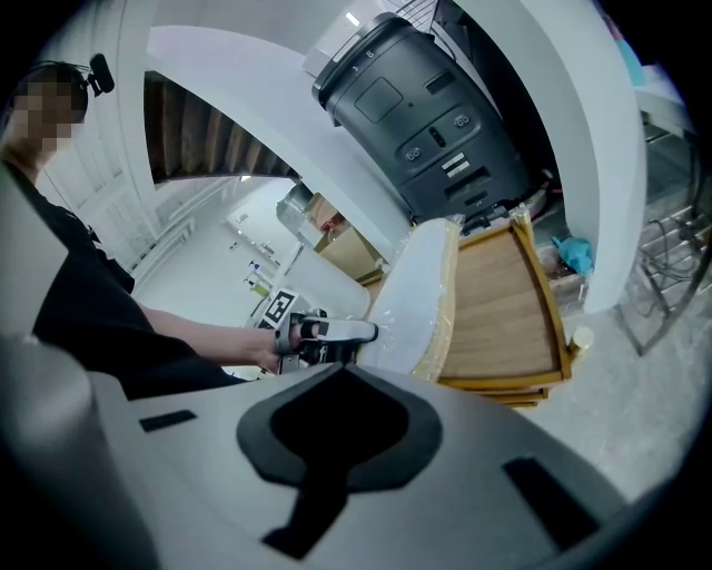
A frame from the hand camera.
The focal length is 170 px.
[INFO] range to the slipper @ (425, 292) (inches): 8.1
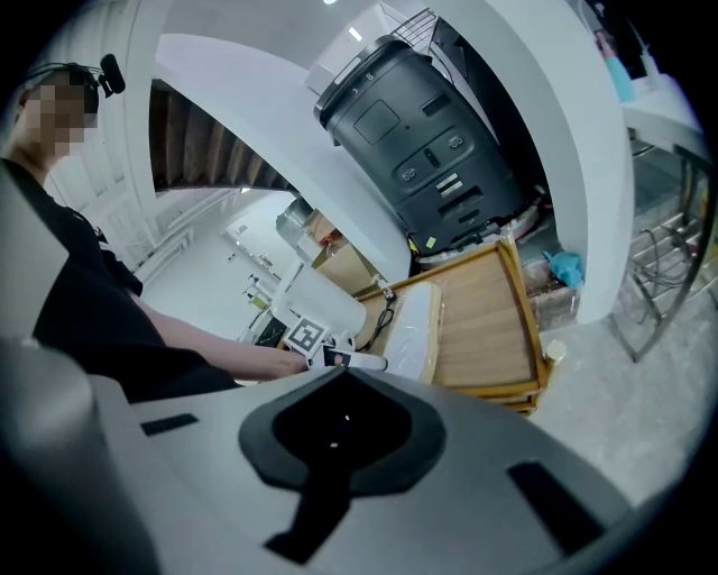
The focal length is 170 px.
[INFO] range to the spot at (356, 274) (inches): 37.3
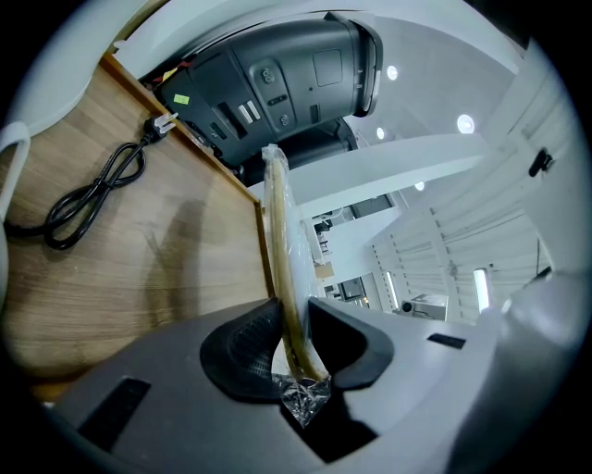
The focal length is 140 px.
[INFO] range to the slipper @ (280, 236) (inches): 4.3
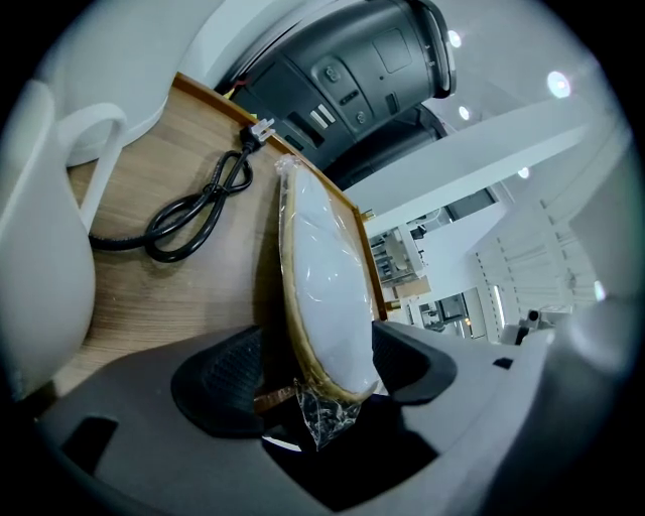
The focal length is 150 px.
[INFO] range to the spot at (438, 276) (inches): 137.6
